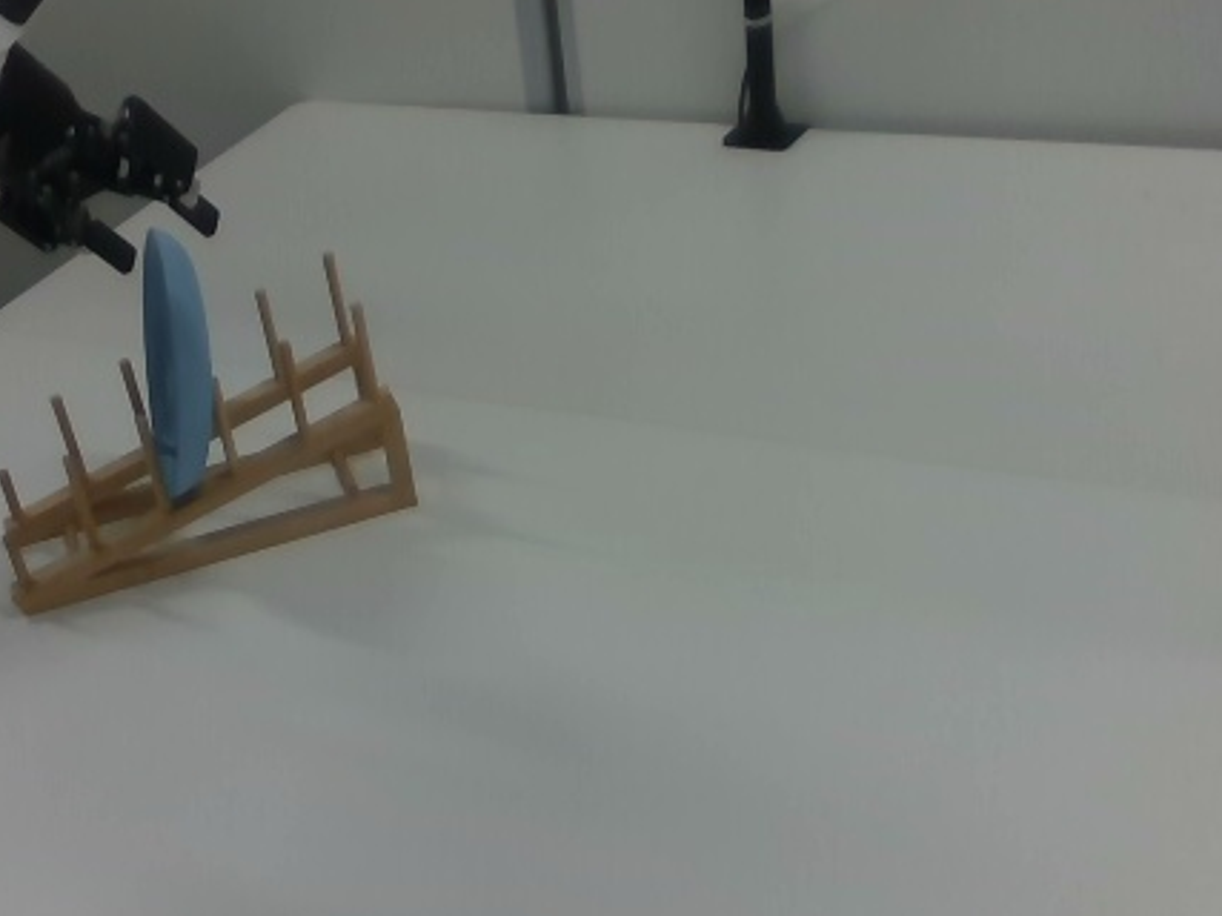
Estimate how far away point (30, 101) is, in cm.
104.0
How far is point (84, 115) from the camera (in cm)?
107.2
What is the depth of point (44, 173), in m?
1.10
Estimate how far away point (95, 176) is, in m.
1.09
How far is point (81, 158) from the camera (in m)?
1.08
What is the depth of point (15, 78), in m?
1.03
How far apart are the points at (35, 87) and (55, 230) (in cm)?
13.1
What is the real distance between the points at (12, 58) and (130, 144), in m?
0.08
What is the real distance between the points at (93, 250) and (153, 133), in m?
0.12
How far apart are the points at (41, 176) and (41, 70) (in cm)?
7.4
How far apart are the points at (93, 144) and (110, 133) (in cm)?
1.3
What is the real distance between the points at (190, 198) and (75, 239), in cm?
9.2
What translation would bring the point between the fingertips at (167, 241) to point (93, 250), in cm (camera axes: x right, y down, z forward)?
-4.9, 0.6, -0.3
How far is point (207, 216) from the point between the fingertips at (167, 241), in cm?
5.0
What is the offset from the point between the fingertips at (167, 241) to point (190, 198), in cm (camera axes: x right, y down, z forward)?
2.4, -2.0, -4.9
